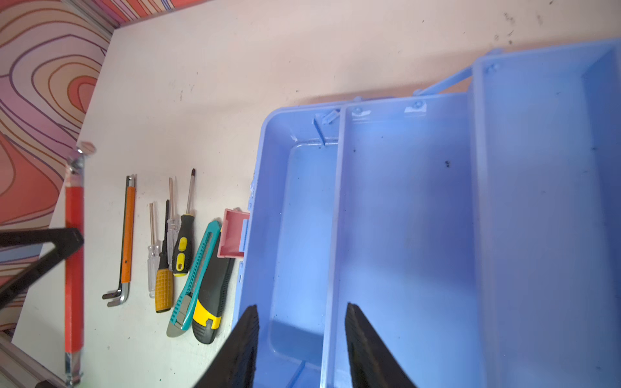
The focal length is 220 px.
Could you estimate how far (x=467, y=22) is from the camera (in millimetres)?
267

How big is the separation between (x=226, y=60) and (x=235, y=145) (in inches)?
6.60

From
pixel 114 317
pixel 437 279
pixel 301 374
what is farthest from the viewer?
pixel 114 317

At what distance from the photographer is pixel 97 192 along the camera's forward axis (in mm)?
447

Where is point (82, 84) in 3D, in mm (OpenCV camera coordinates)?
(-563, -266, 569)

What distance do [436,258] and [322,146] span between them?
0.182 meters

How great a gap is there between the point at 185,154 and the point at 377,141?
331mm

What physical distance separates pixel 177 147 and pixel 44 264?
267 millimetres

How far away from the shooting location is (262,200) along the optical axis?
24.6 centimetres

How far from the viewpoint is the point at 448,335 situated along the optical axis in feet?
0.492

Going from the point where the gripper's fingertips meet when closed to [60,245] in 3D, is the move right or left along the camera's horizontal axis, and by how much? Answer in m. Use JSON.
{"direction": "left", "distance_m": 0.186}

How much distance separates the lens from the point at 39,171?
0.510 metres

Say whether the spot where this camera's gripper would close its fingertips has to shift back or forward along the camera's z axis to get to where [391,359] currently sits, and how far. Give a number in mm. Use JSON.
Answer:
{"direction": "back", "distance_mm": 31}

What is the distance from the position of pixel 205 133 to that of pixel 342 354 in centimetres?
35.8

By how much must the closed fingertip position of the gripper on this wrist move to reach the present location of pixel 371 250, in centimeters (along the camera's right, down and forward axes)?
(6.0, -0.7, 8.1)

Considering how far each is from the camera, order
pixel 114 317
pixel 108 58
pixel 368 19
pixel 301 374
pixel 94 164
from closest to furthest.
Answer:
pixel 301 374 → pixel 368 19 → pixel 114 317 → pixel 94 164 → pixel 108 58

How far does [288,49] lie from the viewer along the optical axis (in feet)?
1.167

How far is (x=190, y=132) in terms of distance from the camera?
0.391 m

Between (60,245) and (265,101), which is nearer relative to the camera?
(60,245)

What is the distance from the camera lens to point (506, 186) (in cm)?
12.8

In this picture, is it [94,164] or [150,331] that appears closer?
[150,331]

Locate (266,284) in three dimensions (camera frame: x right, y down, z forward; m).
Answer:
(-0.038, 0.102, 0.259)

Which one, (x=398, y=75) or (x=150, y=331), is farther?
(x=150, y=331)

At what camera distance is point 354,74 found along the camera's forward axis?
11.98 inches

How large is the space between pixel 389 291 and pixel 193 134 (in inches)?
14.84

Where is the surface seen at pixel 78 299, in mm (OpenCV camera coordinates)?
(-182, 83, 179)

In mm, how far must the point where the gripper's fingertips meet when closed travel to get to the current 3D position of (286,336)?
195
